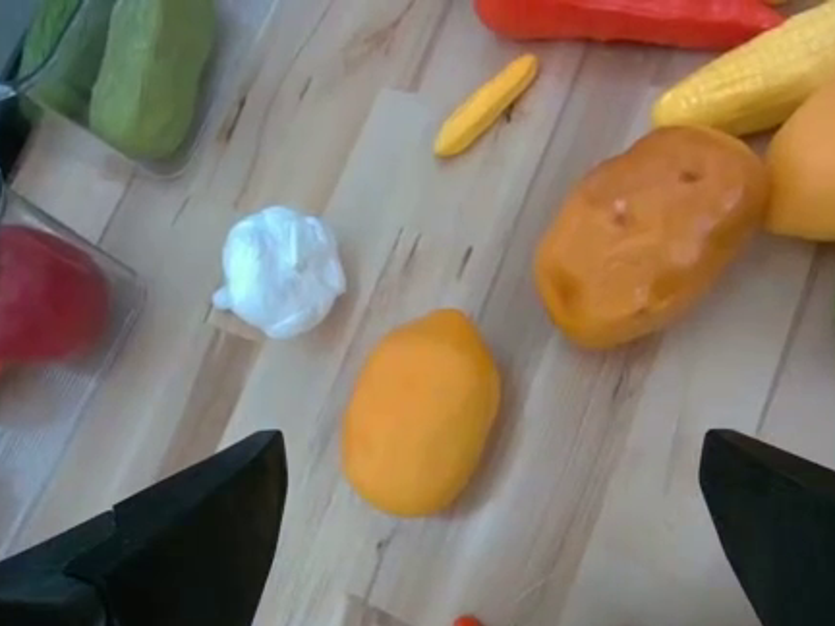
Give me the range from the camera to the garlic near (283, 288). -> The depth at the garlic near (283, 288) is 26.7 cm.
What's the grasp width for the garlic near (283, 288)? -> Measured across, the garlic near (283, 288) comes to 5.2 cm.
